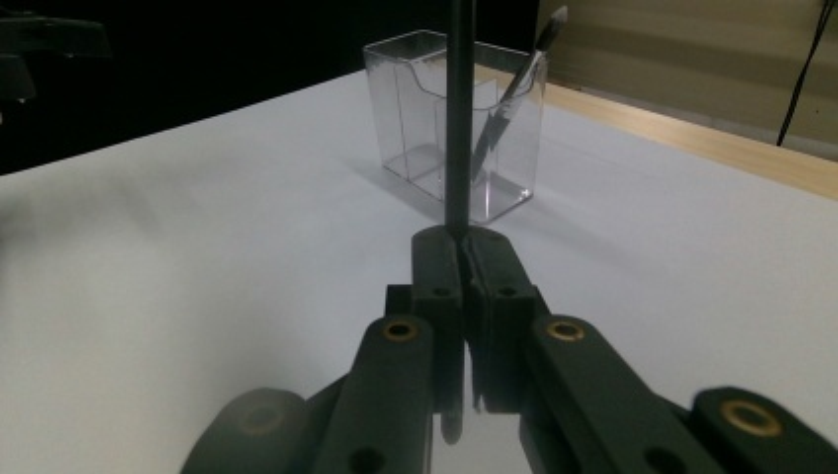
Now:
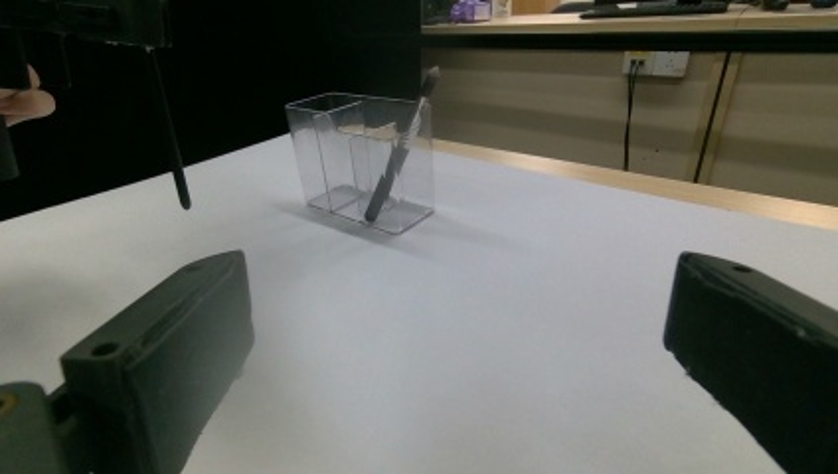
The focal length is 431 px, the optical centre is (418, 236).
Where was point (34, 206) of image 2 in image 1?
[140, 124]
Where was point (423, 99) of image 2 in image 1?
[539, 54]
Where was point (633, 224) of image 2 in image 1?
[822, 254]
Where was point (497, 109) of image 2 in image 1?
[626, 36]
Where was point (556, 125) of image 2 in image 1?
[699, 60]
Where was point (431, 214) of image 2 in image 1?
[529, 199]
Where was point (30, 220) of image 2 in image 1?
[117, 152]
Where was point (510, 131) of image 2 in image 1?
[638, 64]
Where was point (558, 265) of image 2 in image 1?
[696, 308]
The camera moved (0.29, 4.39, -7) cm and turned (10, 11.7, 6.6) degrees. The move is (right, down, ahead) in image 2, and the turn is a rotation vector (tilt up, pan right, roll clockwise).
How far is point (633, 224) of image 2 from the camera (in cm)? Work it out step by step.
Match in image 1: (822, 254)
Lens distortion: small
Without the rotation = (822, 254) rotated by (-10, -11.7, -6.6) degrees = (689, 286)
Disparity in y = 286 - 224 = 62 px
Pixels from centre = 286 - 236 = 50 px
Depth = (focal length × move down - pixels from centre × move ahead) / disparity = (431 × 4.39 - 50 × (-7)) / 62 = (1892.09 - (-350)) / 62 = 2242.09 / 62 = 36.2 cm
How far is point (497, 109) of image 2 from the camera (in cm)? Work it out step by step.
Match in image 1: (626, 36)
Lens distortion: small
Without the rotation = (626, 36) rotated by (-10, -11.7, -6.6) degrees = (500, 116)
Disparity in y = 116 - 109 = 7 px, too small to triangulate
Depth ≈ 162.7 cm
